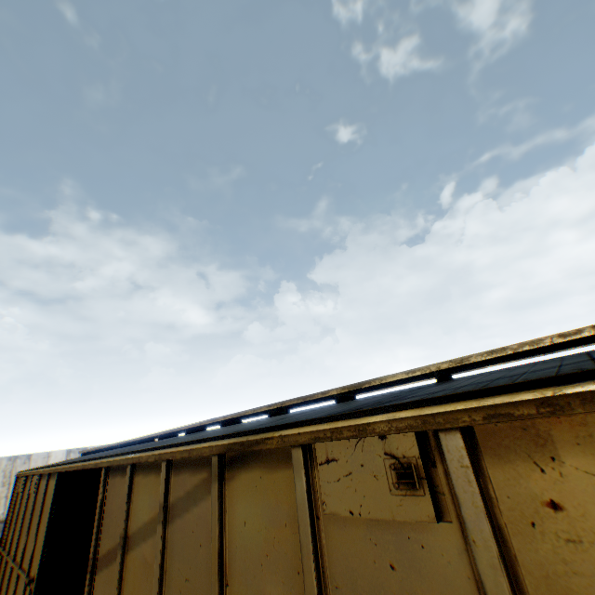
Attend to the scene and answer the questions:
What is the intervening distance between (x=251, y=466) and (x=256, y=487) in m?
0.13

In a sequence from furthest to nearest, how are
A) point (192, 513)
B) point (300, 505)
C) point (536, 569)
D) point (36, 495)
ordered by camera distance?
point (36, 495)
point (192, 513)
point (300, 505)
point (536, 569)

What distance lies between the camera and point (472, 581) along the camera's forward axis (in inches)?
41.9

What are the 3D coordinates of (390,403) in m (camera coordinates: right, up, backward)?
(0.47, -0.54, -1.50)

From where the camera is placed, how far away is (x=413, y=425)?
4.13 feet

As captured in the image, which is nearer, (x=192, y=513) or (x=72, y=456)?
(x=192, y=513)

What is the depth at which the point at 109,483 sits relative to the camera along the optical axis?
3.65 metres

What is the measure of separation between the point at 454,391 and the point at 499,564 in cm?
58

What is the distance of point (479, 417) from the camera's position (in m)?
1.10

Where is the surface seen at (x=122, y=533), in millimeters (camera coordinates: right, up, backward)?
(-1757, -2363, -2982)

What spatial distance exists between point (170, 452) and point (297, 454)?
1544 mm

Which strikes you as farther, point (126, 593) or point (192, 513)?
point (126, 593)

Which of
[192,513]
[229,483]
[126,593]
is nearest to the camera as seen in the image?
[229,483]

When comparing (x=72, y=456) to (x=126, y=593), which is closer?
(x=126, y=593)

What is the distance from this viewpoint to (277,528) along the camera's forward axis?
172 cm

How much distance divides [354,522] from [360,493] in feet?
0.53

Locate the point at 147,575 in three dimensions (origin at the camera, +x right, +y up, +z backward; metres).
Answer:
(-1.30, -2.40, -2.57)

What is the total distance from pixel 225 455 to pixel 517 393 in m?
1.94

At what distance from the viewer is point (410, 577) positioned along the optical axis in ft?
3.94

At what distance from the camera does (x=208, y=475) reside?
90.4 inches

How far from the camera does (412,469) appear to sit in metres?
1.25

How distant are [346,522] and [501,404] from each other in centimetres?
94

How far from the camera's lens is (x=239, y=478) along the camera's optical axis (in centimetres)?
204
